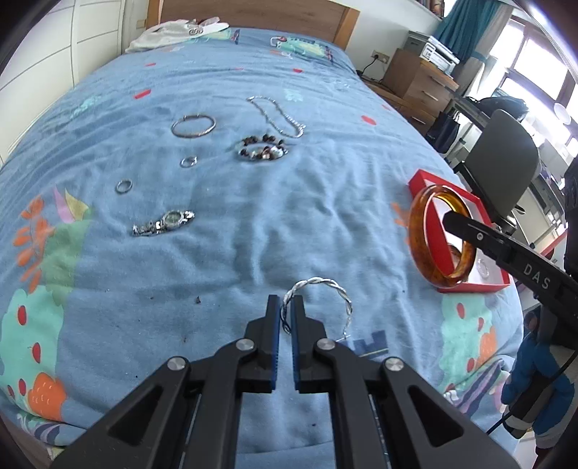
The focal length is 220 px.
1. How much distance separates the camera from point 428,297? Roughly is fine. Tell me briefly.
From where the picture was taken, point 428,297 is about 23 centimeters away.
2. Which has the lower depth value, point 440,385 or point 131,103? Tell me briefly.
Of point 131,103 and point 440,385, the one nearer the lens is point 440,385.
3. From the camera's point of view, is point 319,107 more than 30 centimeters away?
Yes
